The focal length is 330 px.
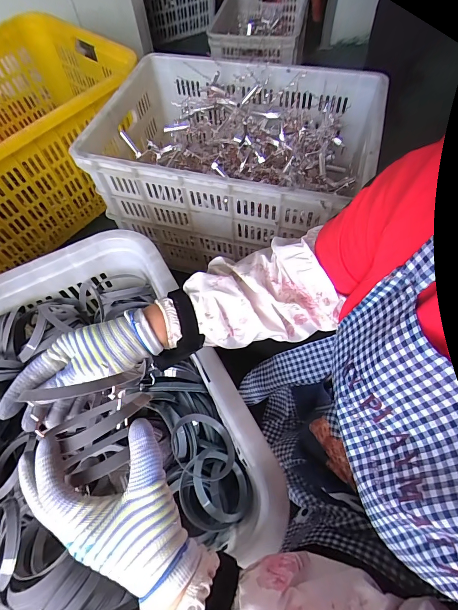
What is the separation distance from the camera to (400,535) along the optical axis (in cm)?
26.1

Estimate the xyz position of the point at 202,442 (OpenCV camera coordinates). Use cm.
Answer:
(-4.7, 24.7, 59.0)

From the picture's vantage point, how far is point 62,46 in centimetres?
105.7

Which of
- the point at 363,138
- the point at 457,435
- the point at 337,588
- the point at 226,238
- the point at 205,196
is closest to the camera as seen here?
the point at 457,435

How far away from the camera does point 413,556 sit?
25.2cm

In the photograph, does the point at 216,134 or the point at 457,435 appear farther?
the point at 216,134

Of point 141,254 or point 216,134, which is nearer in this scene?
point 141,254

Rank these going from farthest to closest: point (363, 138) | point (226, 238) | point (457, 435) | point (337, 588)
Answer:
1. point (363, 138)
2. point (226, 238)
3. point (337, 588)
4. point (457, 435)

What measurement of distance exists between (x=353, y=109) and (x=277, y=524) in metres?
1.009

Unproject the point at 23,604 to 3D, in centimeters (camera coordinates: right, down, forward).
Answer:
(-25.9, 37.8, 41.5)

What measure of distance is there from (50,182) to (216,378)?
2.727 feet

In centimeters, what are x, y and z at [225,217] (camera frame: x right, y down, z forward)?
(-0.8, -21.1, 79.4)

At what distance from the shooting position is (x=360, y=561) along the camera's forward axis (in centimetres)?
35.8

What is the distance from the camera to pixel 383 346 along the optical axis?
273mm

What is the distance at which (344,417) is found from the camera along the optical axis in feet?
1.052

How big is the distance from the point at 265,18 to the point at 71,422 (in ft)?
6.230

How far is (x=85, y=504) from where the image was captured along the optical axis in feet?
0.884

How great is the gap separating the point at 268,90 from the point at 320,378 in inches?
32.11

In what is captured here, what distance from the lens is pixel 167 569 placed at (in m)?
0.262

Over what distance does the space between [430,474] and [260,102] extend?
38.40 inches

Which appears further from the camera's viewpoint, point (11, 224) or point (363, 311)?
point (11, 224)

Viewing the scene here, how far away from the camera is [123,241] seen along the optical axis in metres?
0.633

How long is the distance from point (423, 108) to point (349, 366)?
1.599 metres
